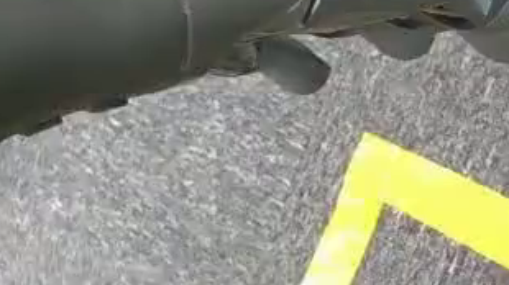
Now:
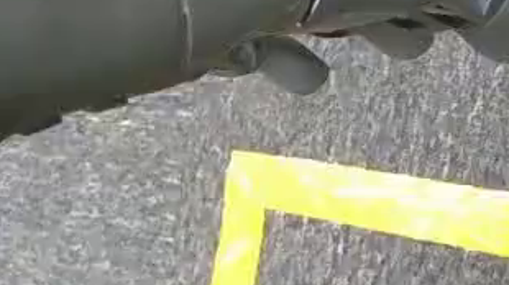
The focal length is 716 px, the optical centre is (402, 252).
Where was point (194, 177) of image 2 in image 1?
[319, 148]
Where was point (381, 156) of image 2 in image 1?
out of view
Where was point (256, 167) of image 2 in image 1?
[385, 157]
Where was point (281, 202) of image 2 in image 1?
[402, 201]
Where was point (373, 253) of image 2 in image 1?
[486, 284]
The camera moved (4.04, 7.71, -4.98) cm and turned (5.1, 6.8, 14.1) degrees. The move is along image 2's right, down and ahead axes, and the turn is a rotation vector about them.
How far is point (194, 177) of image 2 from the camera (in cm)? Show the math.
Match in image 1: (319, 148)
Lens distortion: small
Without the rotation = (319, 148) rotated by (-5.1, -6.8, -14.1) degrees = (217, 244)
Disparity in y = 244 - 177 = 67 px
Pixels from centre = 244 - 252 = -8 px
Depth = (focal length * move down - pixels from centre * move ahead) / disparity = (716 * 7.71 - (-8) * (-4.98)) / 67 = (5520.36 - 39.84) / 67 = 5480.52 / 67 = 81.8 cm
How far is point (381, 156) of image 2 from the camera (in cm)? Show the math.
Match in image 1: out of view, so can't triangulate
Depth ≈ 70.1 cm
